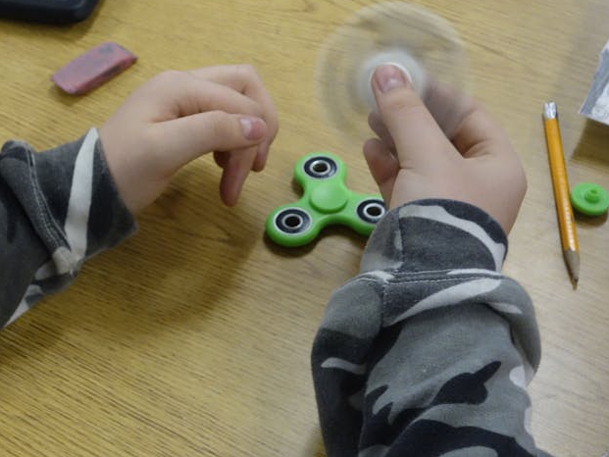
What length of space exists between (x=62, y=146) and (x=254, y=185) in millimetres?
152

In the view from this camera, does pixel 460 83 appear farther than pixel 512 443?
Yes

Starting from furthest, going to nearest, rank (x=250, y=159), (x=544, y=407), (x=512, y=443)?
1. (x=250, y=159)
2. (x=544, y=407)
3. (x=512, y=443)

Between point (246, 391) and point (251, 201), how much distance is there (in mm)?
172

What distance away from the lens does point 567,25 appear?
702 mm

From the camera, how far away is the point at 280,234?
561 mm

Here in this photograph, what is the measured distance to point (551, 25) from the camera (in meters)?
0.70

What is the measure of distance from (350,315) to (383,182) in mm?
162

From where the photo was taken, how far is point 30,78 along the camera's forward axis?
68 cm

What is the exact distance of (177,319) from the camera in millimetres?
525

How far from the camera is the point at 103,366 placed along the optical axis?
1.65 ft

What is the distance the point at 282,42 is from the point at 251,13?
0.19 feet

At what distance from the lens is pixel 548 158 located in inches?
23.8

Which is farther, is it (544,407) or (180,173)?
(180,173)

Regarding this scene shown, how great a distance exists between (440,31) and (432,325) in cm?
26

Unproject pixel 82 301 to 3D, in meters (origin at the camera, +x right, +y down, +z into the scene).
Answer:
(-0.16, 0.05, 0.54)

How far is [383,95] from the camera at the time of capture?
0.50 meters

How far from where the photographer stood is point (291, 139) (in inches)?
24.7

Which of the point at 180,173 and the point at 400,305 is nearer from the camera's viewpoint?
the point at 400,305

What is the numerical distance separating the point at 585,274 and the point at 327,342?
219 mm

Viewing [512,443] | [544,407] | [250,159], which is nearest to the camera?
[512,443]

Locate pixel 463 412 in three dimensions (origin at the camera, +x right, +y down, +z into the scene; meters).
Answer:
(0.09, 0.10, 0.40)

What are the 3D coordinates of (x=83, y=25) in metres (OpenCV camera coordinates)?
(-0.22, -0.20, 0.73)
